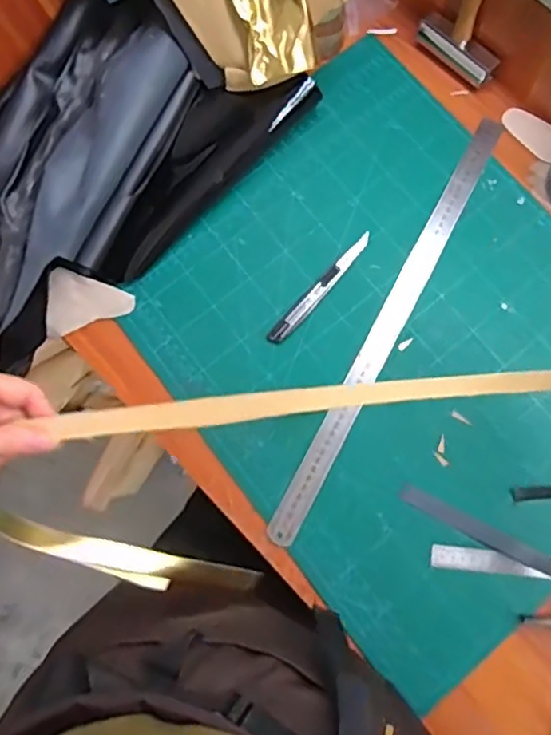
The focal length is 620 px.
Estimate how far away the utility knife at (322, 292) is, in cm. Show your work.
Edges: (370, 236), (270, 342)
True span parallel to the image plane ≈ 15.9 cm
Span in the image = sqrt((370 - 270)^2 + (342 - 236)^2) = 146 px
Depth = focal length * true span / span in the image = 620 * 15.9 / 146 = 67.5 cm
